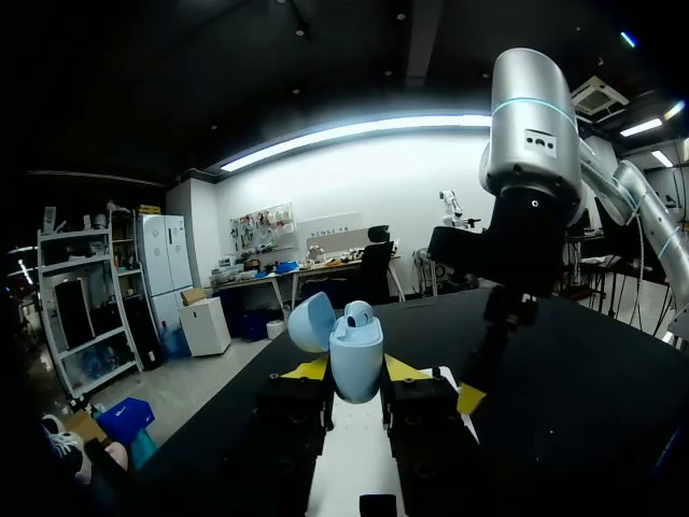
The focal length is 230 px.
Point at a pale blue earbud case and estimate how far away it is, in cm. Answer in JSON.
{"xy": [355, 361], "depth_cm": 8.8}
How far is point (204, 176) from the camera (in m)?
2.917
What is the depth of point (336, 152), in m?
2.984
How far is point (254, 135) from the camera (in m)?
2.595
